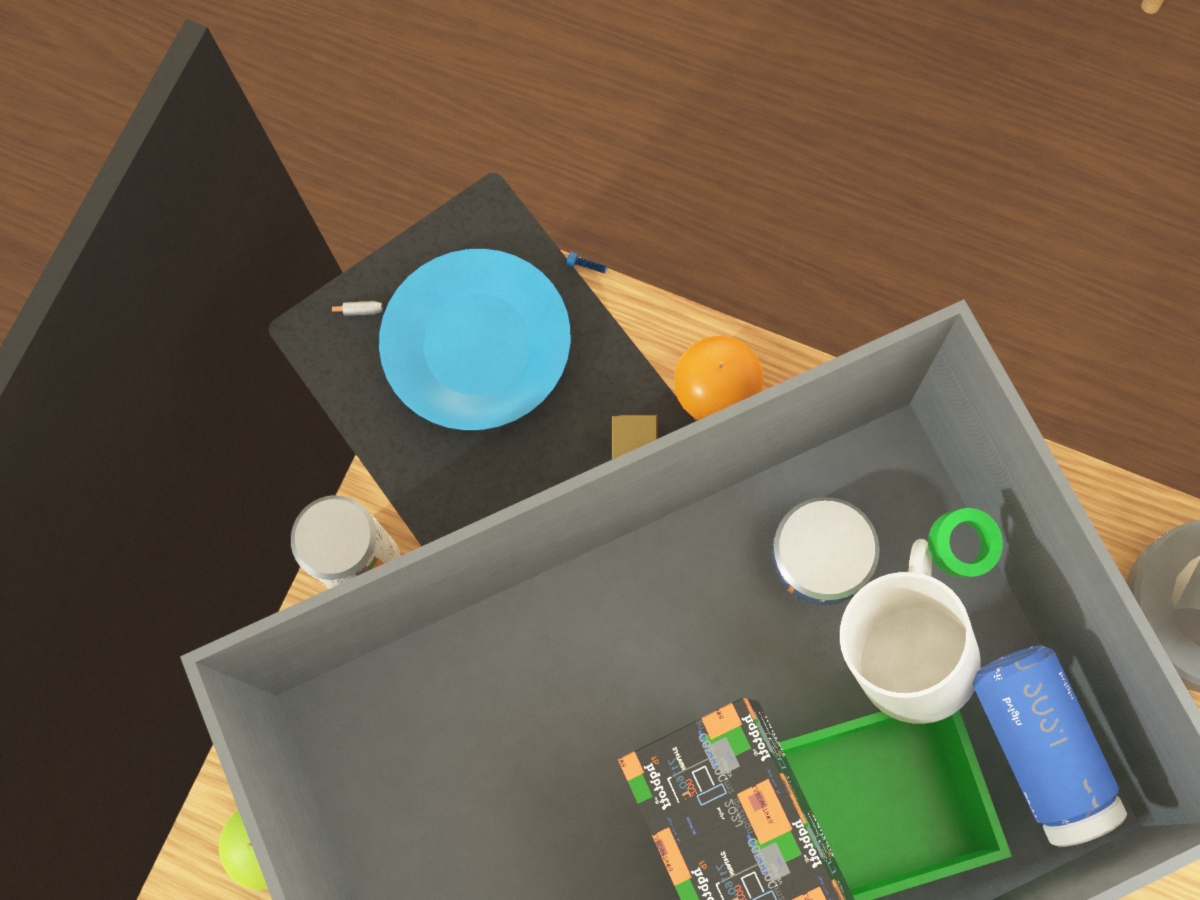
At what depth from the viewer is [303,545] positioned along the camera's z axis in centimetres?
111.0

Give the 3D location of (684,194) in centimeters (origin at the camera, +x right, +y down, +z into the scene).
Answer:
(13.3, -40.1, 229.0)

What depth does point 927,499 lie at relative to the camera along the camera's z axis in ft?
4.005

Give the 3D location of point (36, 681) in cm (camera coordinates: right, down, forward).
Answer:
(-52.5, 21.6, 135.8)

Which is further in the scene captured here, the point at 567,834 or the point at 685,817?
the point at 567,834

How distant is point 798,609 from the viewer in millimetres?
1201

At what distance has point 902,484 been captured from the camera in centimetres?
122.5

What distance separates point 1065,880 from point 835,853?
17.8 cm

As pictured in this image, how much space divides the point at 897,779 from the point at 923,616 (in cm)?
14.1

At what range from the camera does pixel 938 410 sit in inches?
46.31

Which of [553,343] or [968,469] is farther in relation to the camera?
[553,343]

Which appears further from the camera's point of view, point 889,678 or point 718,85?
point 718,85

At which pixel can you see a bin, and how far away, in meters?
(897, 801), 1.154 meters

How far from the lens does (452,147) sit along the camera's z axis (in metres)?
2.328

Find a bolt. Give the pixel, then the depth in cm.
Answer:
(584, 263), 128.3 cm

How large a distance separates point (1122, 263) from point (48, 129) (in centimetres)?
171.5

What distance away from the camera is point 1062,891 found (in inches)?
39.69

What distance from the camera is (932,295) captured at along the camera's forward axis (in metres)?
2.228

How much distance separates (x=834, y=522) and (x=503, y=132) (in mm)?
1326
